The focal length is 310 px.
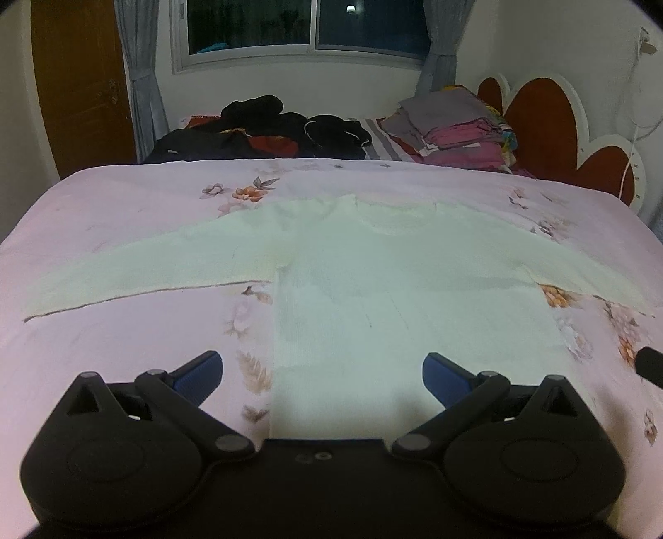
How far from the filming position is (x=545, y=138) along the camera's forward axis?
114.5cm

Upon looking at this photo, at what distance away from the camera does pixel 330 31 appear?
1468 mm

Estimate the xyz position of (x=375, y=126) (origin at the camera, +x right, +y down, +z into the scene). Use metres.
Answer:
(0.316, -0.928, 1.685)

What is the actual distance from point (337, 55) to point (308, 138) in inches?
34.67

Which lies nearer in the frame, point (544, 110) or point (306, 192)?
point (306, 192)

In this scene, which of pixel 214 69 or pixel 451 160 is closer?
pixel 451 160

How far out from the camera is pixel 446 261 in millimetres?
399

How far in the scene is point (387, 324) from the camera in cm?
32.3

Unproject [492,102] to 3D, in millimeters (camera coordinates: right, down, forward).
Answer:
(1083, -1135, 1510)

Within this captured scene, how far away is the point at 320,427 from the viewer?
0.241 meters

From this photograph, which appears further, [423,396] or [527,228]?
[527,228]

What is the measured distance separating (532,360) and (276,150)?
1150 mm

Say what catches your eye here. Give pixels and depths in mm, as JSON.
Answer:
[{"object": "red headboard", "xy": [546, 124], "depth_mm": 1105}, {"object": "pale cream long-sleeved sweater", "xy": [397, 282], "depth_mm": 369}, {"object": "pink floral bed sheet", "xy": [124, 344], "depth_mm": 279}]

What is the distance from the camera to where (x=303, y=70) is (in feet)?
5.272

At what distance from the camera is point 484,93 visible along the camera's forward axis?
61.78 inches

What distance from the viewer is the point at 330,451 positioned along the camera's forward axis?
0.058 meters

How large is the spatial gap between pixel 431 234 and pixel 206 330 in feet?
1.108

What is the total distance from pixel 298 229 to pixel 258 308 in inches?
5.72
